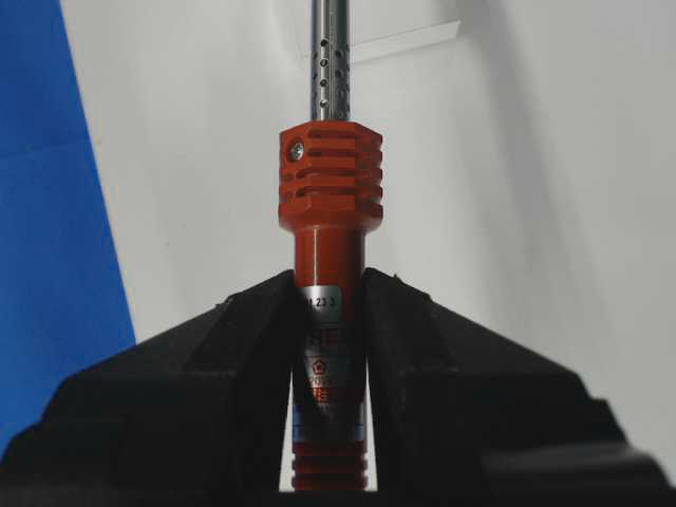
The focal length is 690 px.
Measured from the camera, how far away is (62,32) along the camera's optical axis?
264 mm

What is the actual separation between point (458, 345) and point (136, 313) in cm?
17.6

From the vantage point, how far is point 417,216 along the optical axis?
0.244 meters

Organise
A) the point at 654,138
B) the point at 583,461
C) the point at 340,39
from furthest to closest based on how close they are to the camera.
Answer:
the point at 654,138, the point at 340,39, the point at 583,461

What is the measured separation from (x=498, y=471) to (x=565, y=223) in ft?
0.614

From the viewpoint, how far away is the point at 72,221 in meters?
0.262

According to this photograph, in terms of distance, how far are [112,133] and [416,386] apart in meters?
0.204

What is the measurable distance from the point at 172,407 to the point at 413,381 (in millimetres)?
29

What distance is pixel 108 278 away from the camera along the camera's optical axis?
0.260 metres

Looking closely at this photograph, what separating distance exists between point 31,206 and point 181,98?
72 mm

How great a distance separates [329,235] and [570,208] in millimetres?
123

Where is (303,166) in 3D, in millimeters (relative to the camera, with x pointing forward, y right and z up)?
(152, -7, 21)

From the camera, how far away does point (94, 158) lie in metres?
0.255

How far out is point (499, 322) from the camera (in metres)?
0.239

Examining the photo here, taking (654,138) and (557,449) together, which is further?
(654,138)

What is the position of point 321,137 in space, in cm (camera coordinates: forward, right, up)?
(15.3, -0.3, 2.8)

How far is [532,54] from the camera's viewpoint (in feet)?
0.806

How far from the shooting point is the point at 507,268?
0.240m

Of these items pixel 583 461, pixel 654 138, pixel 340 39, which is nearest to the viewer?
pixel 583 461

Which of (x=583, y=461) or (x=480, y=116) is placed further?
(x=480, y=116)

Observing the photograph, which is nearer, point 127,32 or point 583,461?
point 583,461

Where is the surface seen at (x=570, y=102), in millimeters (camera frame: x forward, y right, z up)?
(243, 84, 57)

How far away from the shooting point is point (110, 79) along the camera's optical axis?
0.838ft
